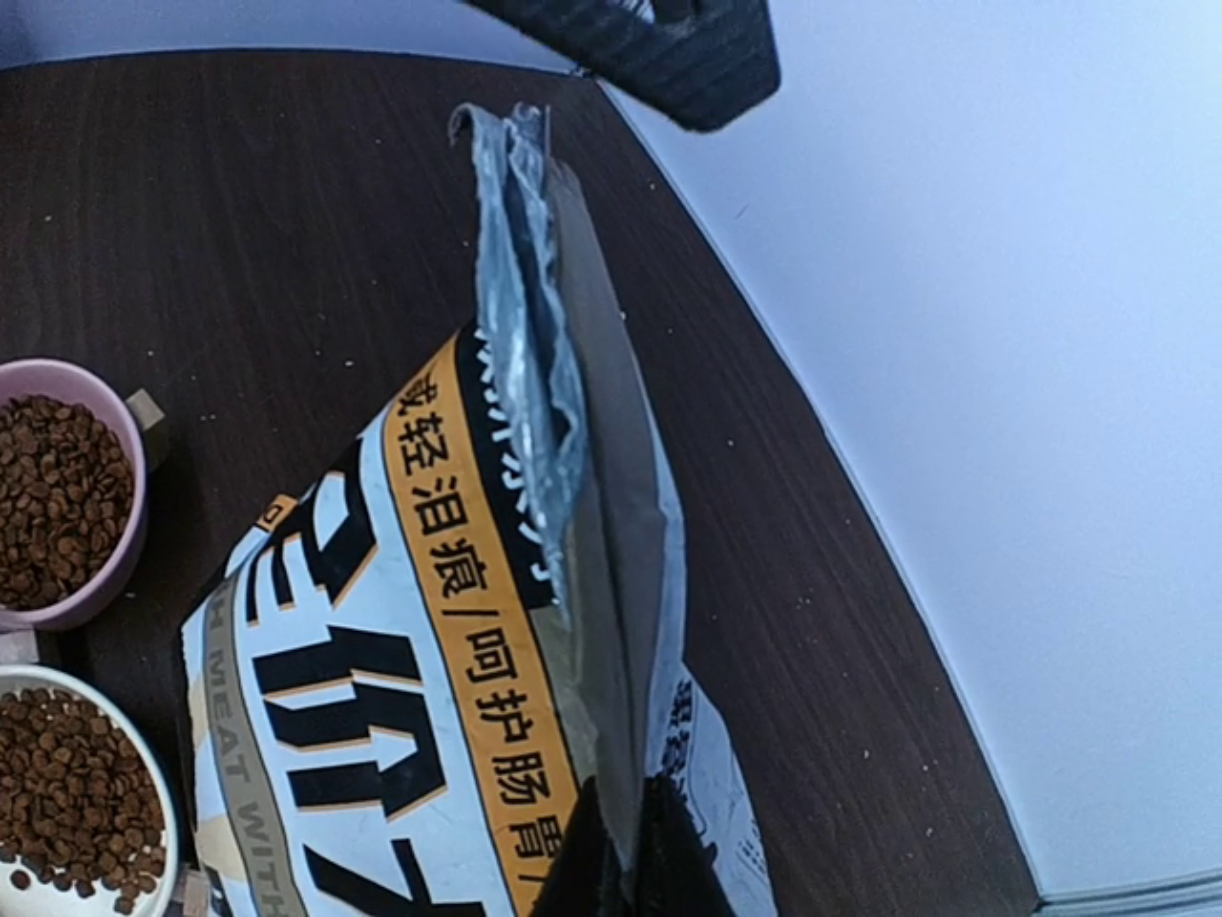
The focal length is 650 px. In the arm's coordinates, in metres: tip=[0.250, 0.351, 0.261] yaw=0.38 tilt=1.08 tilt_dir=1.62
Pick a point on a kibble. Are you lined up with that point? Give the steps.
Kibble: at (65, 469)
Spot straight below the gripper: (373, 805)
Error right in the picture ≈ -0.178 m
Error up in the picture ≈ 0.112 m
Picture right, in the arm's axes = (cos(yaw), sin(yaw)) = (cos(0.38), sin(0.38)) = (0.929, 0.371)
Picture up, in the arm's axes = (-sin(yaw), cos(yaw)) = (-0.371, 0.929)
Move = error right · picture right + error up · picture up = -0.178 · (0.929, 0.371) + 0.112 · (-0.371, 0.929) = (-0.207, 0.038) m
Goal = tip + move = (0.250, 0.351) + (-0.207, 0.038) = (0.043, 0.389) m
Length of the move = √((-0.207)² + 0.038²) = 0.210 m
Lined up (within 0.02 m)? 0.210 ≥ 0.02, so no
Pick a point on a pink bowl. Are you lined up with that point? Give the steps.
Pink bowl: at (58, 381)
Spot straight below the gripper: (373, 805)
Error right in the picture ≈ -0.204 m
Error up in the picture ≈ 0.155 m
Picture right, in the arm's axes = (cos(yaw), sin(yaw)) = (cos(0.38), sin(0.38)) = (0.929, 0.371)
Picture up, in the arm's axes = (-sin(yaw), cos(yaw)) = (-0.371, 0.929)
Move = error right · picture right + error up · picture up = -0.204 · (0.929, 0.371) + 0.155 · (-0.371, 0.929) = (-0.247, 0.068) m
Goal = tip + move = (0.250, 0.351) + (-0.247, 0.068) = (0.003, 0.419) m
Length of the move = √((-0.247)² + 0.068²) = 0.256 m
Lined up (within 0.02 m)? 0.256 ≥ 0.02, so no
